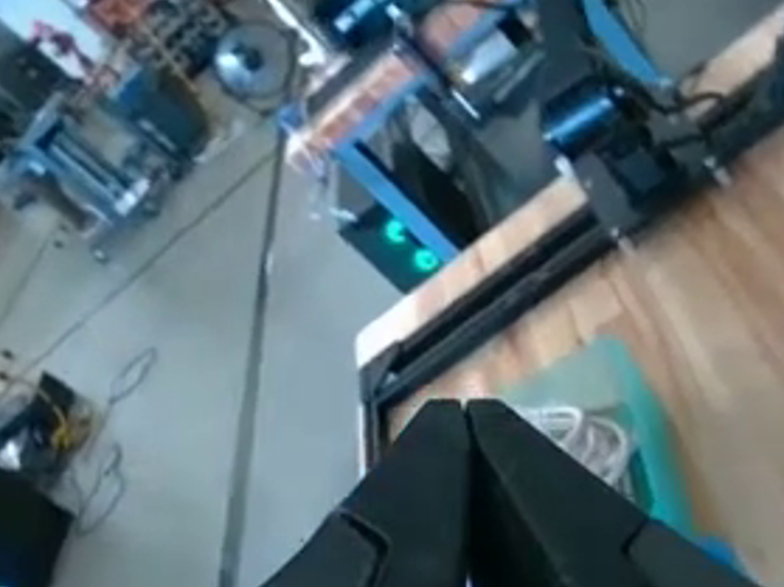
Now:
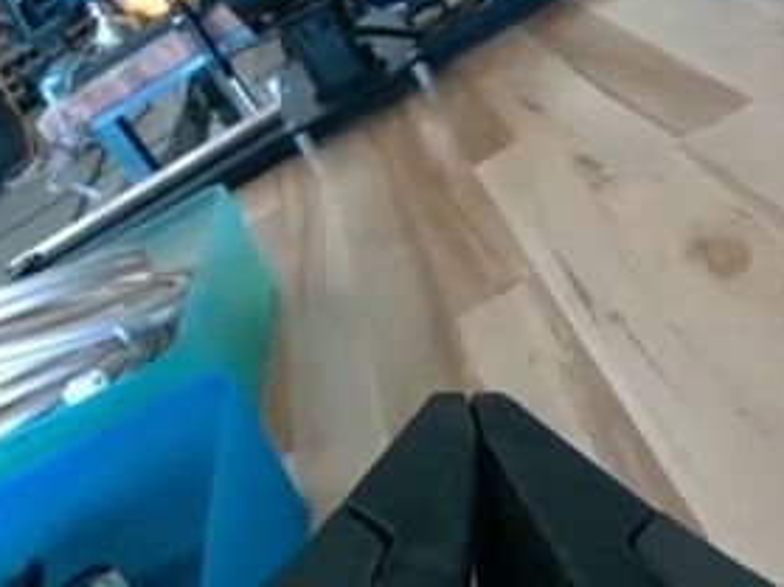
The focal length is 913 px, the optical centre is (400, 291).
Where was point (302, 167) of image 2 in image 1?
[630, 270]
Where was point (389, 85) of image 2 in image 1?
[692, 187]
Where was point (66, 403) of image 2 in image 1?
hidden
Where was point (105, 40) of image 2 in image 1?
[320, 60]
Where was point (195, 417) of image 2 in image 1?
hidden
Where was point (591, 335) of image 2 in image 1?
out of view
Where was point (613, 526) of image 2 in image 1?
on the gripper
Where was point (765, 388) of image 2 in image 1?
out of view
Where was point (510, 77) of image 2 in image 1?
out of view
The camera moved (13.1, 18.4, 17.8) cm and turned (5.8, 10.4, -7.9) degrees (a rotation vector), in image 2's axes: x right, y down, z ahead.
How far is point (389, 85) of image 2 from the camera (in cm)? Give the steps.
Same point in image 1: (692, 187)
Lens distortion: small
With the camera's turn undone = (692, 187) rotated by (-5.8, -10.4, 7.9) degrees = (522, 310)
Shift in y = 310 - 85 = 225 px
Pixels from centre = 310 - 291 = 19 px
Depth = (focal length * move down - pixels from centre * move ahead) / shift = (913 * 18.4 - 19 * 17.8) / 225 = (16799.2 - 338.2) / 225 = 16461 / 225 = 73.2 cm
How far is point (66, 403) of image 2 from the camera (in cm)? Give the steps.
Same point in image 1: hidden, so can't triangulate
Depth ≈ 40.6 cm
